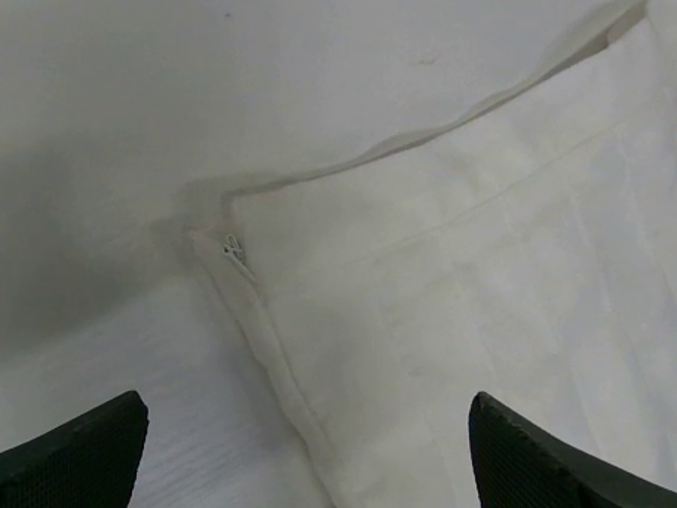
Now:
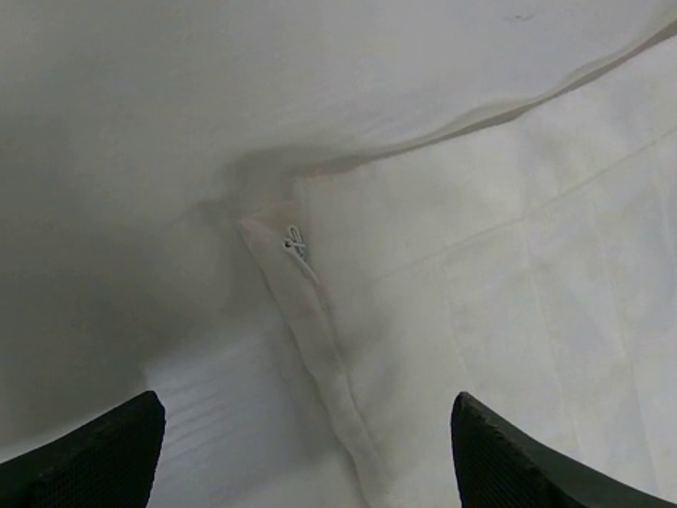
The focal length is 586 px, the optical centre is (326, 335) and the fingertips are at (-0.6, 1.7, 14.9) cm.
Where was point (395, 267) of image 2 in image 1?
[326, 269]
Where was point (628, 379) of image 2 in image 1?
[563, 369]
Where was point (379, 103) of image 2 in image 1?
[303, 136]
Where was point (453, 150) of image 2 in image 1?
[372, 171]
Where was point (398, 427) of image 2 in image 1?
[337, 405]
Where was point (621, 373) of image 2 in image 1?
[555, 363]
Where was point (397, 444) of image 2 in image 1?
[339, 423]
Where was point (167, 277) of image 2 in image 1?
[130, 281]
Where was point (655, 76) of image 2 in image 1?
[551, 102]
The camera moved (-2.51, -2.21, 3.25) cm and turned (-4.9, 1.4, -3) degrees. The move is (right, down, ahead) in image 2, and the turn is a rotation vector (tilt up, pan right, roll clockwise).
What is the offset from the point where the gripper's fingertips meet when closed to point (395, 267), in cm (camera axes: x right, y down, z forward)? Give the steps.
Match in image 1: (326, 269)
Lens distortion: small
With the camera's turn undone = (326, 269) rotated by (4.9, -1.4, 3) degrees = (316, 217)
Disparity in x = 316 - 395 = -79 px
Pixels from centre = 316 - 326 = -10 px
Depth = (focal length * move right - pixels from centre * move ahead) / disparity = (586 * (-2.51) - (-10) * 3.25) / (-79) = (-1470.86 - (-32.5)) / (-79) = -1438.36 / (-79) = 18.2 cm
Right of the camera = (x - centre x) * depth / focal length = (395 - 326) * 18.2 / 586 = 2.1 cm
Down from the camera = (y - centre y) * depth / focal length = (267 - 335) * 18.2 / 586 = -2.1 cm
From the fingertips = (right, down, depth) - fingertips = (2.1, -2.1, 18.2) - (-0.6, 1.7, 14.9) = (2.7, -3.8, 3.3) cm
Would the fingertips close on that exact spot? no
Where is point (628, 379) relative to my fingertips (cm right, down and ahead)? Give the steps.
Match in image 1: (563, 369)
Lens distortion: small
With the camera's turn undone = (563, 369) rotated by (4.9, -1.4, 3) degrees = (545, 331)
Disparity in x = 545 - 628 = -83 px
Pixels from centre = 545 - 326 = 219 px
Depth = (focal length * move right - pixels from centre * move ahead) / disparity = (586 * (-2.51) - 219 * 3.25) / (-83) = (-1470.86 - 711.75) / (-83) = -2182.61 / (-83) = 26.3 cm
Right of the camera = (x - centre x) * depth / focal length = (628 - 326) * 26.3 / 586 = 13.6 cm
Down from the camera = (y - centre y) * depth / focal length = (379 - 335) * 26.3 / 586 = 2.0 cm
From the fingertips = (right, down, depth) - fingertips = (13.6, 2.0, 26.3) - (-0.6, 1.7, 14.9) = (14.2, 0.3, 11.4) cm
Would the fingertips close on that exact spot? no
